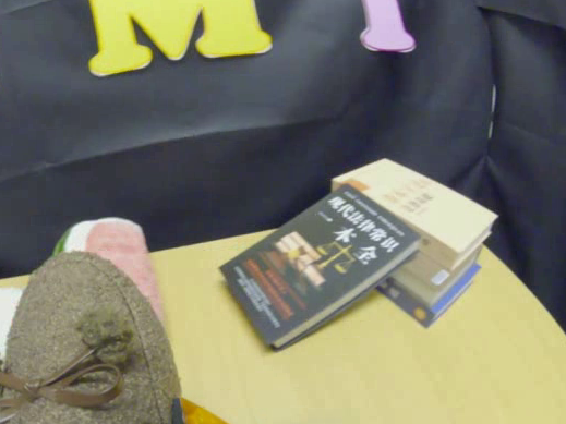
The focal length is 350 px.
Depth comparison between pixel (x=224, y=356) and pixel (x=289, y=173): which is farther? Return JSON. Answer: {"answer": "pixel (x=289, y=173)"}
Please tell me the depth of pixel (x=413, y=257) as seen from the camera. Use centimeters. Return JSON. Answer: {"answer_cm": 51}
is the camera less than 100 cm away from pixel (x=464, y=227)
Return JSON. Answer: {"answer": true}
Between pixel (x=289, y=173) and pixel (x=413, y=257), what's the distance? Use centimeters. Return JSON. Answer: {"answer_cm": 39}
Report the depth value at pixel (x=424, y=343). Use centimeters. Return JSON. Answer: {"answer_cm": 46}
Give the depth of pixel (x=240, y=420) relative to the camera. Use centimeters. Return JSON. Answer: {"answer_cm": 35}
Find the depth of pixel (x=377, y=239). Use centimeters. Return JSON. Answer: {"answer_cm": 50}
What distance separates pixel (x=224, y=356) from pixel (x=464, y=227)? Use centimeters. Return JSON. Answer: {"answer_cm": 44}
